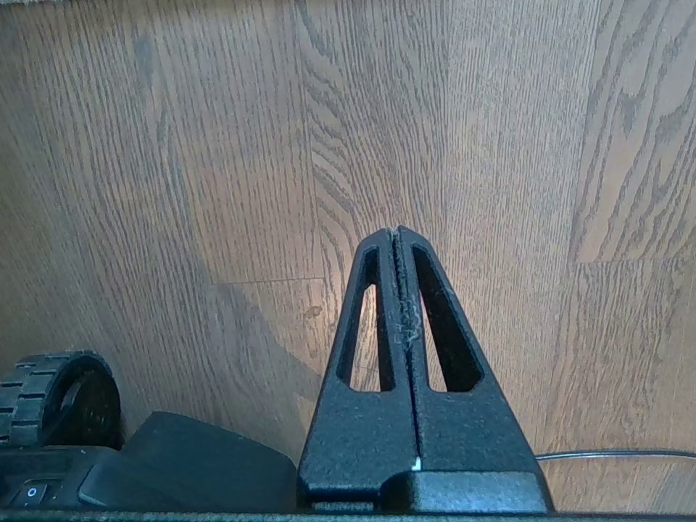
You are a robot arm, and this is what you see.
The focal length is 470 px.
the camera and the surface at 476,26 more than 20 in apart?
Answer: no
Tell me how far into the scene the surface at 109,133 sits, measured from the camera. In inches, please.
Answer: approximately 17.1 in
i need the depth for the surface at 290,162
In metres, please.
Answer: approximately 0.440 m
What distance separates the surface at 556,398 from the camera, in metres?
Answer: approximately 0.531 m
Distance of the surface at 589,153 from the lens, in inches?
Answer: approximately 16.7 in
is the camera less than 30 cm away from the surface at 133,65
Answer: no
